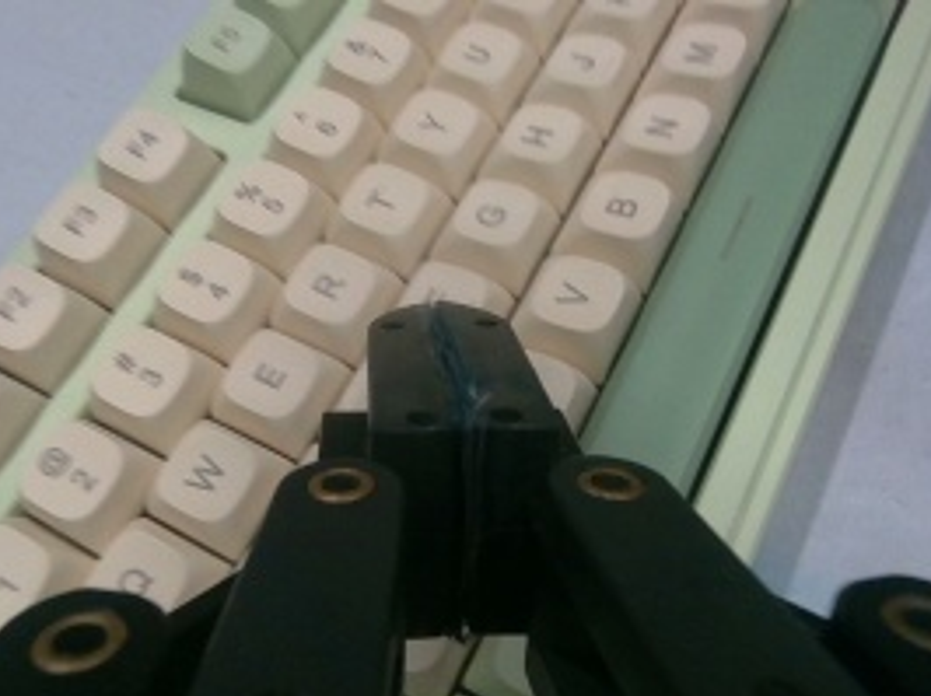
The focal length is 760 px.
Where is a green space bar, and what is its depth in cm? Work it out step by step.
Pixel: (684, 361)
Endpoints: (694, 207), (793, 250)
Span in pixels = √((793 − 694)² + (250 − 207)²) = 108 px
Physical span ≈ 1.7 cm
Depth = focal length × physical span / span in pixels = 760 × 1.7 / 108 = 12.0 cm
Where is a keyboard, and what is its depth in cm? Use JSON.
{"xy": [600, 166], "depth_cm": 13.3}
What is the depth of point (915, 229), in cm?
14.7
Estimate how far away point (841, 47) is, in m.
0.134
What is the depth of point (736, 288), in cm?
11.7
